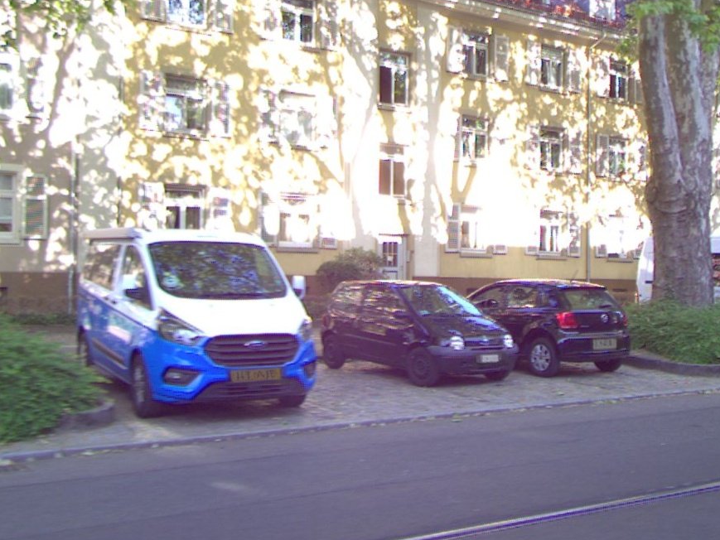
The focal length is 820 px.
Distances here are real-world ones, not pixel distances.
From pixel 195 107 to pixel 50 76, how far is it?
4.10 meters

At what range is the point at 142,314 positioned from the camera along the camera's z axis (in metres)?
8.88

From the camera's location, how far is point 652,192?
14799 millimetres

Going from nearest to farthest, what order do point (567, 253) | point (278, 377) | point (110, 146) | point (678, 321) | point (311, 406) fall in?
point (278, 377) < point (311, 406) < point (678, 321) < point (110, 146) < point (567, 253)

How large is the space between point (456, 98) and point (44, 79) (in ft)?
43.5

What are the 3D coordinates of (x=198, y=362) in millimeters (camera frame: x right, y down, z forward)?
(-1639, 903, 8313)

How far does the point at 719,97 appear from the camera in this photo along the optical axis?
112 ft

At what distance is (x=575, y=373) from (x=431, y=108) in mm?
15933

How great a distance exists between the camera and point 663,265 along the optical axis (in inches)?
591

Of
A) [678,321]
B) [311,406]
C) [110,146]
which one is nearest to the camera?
[311,406]

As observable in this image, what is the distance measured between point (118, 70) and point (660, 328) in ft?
49.5

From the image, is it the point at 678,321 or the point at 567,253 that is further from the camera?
the point at 567,253

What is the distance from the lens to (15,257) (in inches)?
798

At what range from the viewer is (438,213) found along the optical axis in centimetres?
2708

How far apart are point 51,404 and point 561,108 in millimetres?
25219

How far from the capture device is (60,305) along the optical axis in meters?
17.6

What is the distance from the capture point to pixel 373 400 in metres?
9.76

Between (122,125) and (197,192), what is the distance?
2.71 metres

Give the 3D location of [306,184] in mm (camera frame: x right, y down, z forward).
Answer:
(-1601, -2475, 24582)

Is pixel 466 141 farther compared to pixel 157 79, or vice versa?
pixel 466 141

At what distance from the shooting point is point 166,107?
22853 mm

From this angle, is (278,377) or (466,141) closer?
(278,377)

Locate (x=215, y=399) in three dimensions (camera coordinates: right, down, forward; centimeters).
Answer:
(-168, 146, 956)
